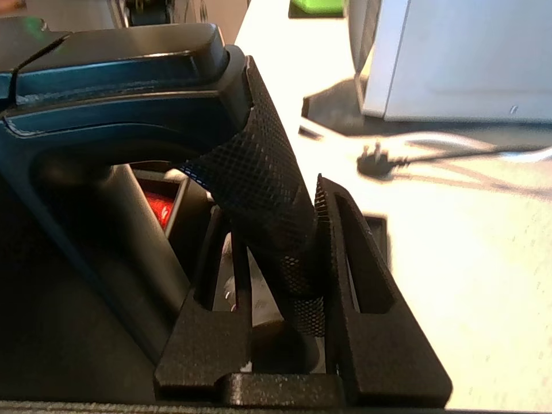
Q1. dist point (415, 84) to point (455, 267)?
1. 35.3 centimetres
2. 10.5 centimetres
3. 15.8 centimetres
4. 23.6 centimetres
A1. 4.

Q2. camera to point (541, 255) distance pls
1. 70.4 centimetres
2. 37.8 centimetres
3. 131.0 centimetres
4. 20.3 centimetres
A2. 2.

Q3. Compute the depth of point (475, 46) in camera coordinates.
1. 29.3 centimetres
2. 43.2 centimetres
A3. 2.

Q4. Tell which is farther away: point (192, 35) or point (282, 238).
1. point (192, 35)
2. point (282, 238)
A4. 2.

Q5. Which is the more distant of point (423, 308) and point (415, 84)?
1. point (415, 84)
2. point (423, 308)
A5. 1.

